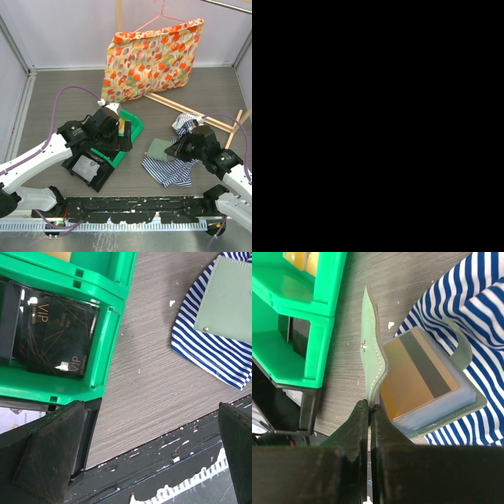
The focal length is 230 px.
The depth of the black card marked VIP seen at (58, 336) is 264 millimeters.
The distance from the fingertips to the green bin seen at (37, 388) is 135 millimeters.
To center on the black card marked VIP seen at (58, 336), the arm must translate left.
